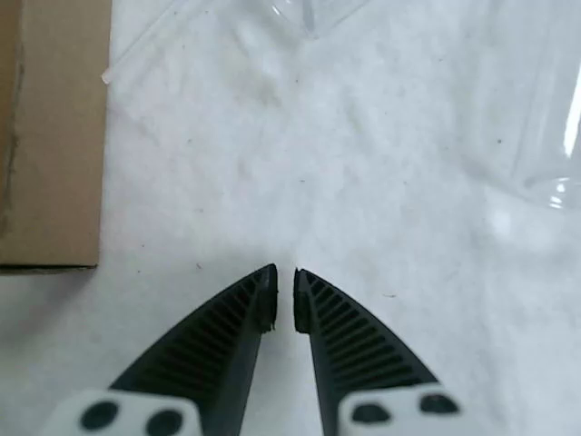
How far apart, point to point, are the surface at (x=518, y=79) and the surface at (x=463, y=104) (cm)? Number only.
2.3
From the camera, how far is the surface at (x=463, y=104) (cm)? Number only.
15.0
how far is it the surface at (x=390, y=200) to the surface at (x=229, y=205)
Give it in cm. Number only.
5.7
Could you estimate how far the surface at (x=229, y=205) is from the camera (cm)? Number only.
14.4
How much distance separates the camera from the surface at (x=465, y=55) (cm)? Number only.
15.2
